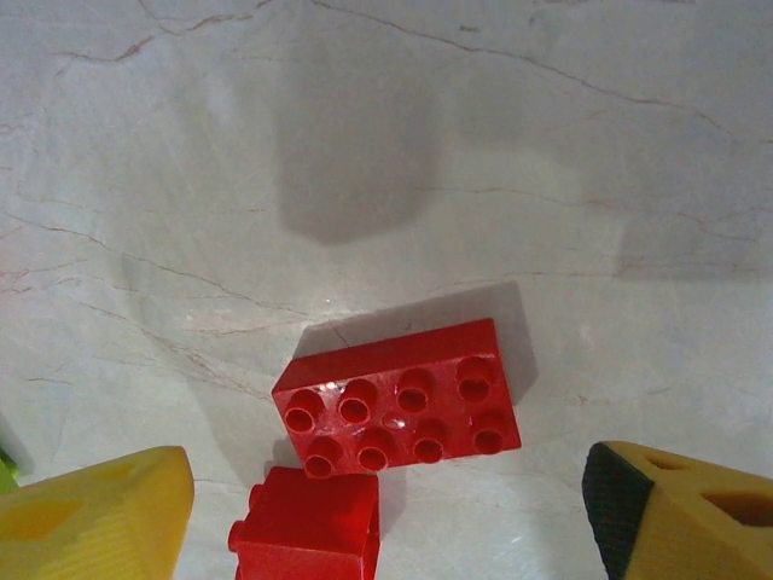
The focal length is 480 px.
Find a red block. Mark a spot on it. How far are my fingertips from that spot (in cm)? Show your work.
Where the fingertips would meet: at (388, 470), depth ≈ 9.3 cm
Red block: at (423, 398), depth ≈ 12.7 cm
Forward = object depth - fingertip depth = 12.7 - 9.3 = 3.4 cm
Right of the fingertips ≈ 1.0 cm
Down from the fingertips ≈ -0.7 cm
Distance = sqrt(forward^2 + right^2 + down^2) = sqrt(3.4^2 + 1.0^2 + (-0.7)^2) = 3.6 cm
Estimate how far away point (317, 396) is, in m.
0.131
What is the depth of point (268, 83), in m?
0.121
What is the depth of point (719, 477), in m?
0.073
